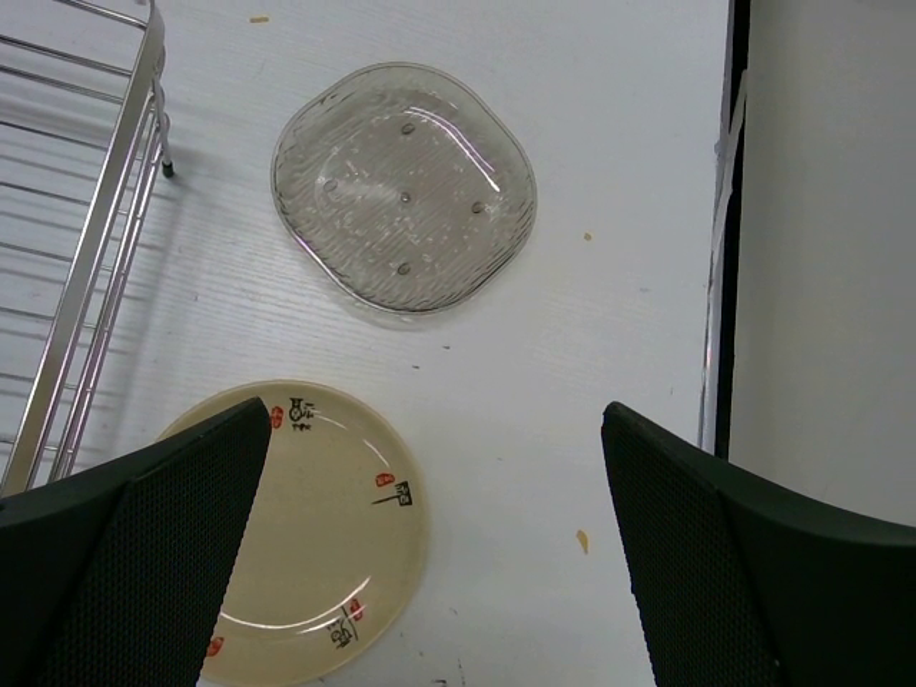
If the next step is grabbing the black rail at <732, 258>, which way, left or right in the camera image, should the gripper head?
Right
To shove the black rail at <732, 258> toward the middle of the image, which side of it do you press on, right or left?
Right
